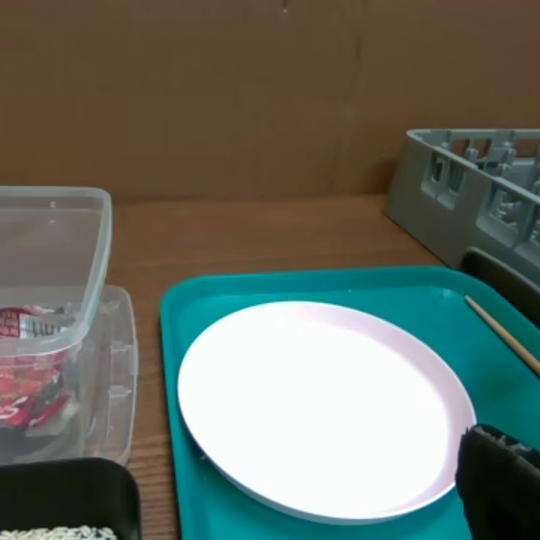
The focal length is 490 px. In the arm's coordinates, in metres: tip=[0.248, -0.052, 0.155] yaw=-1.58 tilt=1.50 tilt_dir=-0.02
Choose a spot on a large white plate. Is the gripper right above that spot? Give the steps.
Large white plate: at (327, 407)
Where the gripper would land: below the image
Error right in the image ≈ 0.077 m
Error up in the image ≈ 0.168 m
Image right, in the arm's axes = (cos(yaw), sin(yaw)) = (cos(-1.58), sin(-1.58)) = (-0.009, -1.000)
Image up, in the arm's axes = (-sin(yaw), cos(yaw)) = (1.000, -0.009)
Move = error right × image right + error up × image up = 0.077 × (-0.009, -1.000) + 0.168 × (1.000, -0.009) = (0.167, -0.079) m
Target = tip + move = (0.248, -0.052) + (0.167, -0.079) = (0.415, -0.131) m
Length of the move = √(0.167² + (-0.079)²) = 0.185 m
Lined up (within 0.02 m)? 0.185 ≥ 0.02, so no
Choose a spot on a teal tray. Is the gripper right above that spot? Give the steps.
Teal tray: at (411, 294)
Where the gripper would land: below the image
Error right in the image ≈ 0.182 m
Error up in the image ≈ 0.316 m
Image right, in the arm's axes = (cos(yaw), sin(yaw)) = (cos(-1.58), sin(-1.58)) = (-0.009, -1.000)
Image up, in the arm's axes = (-sin(yaw), cos(yaw)) = (1.000, -0.009)
Move = error right × image right + error up × image up = 0.182 × (-0.009, -1.000) + 0.316 × (1.000, -0.009) = (0.314, -0.185) m
Target = tip + move = (0.248, -0.052) + (0.314, -0.185) = (0.562, -0.237) m
Length of the move = √(0.314² + (-0.185)²) = 0.364 m
Lined up (within 0.02 m)? 0.364 ≥ 0.02, so no
